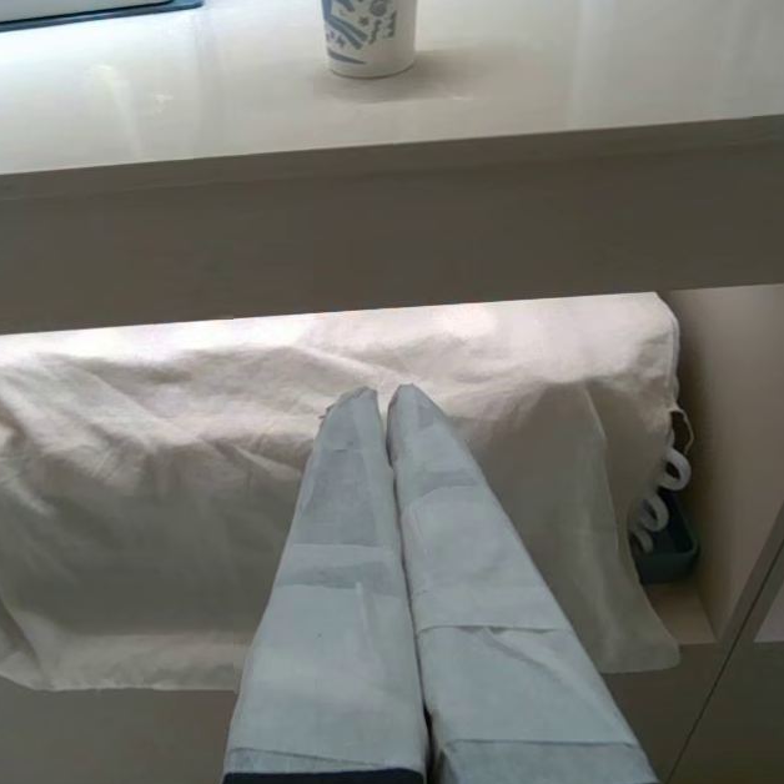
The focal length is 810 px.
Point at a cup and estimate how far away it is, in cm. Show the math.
Position in the image: (377, 45)
Opposite edges: (326, 39), (415, 39)
Apparent span = 415 - 326 = 89 px
True span ≈ 5.2 cm
Distance from the camera = focal length · true span / apparent span = 810 · 5.2 / 89 = 47.3 cm
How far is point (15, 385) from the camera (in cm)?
77.6
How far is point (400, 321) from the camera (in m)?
0.778
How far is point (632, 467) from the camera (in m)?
0.728
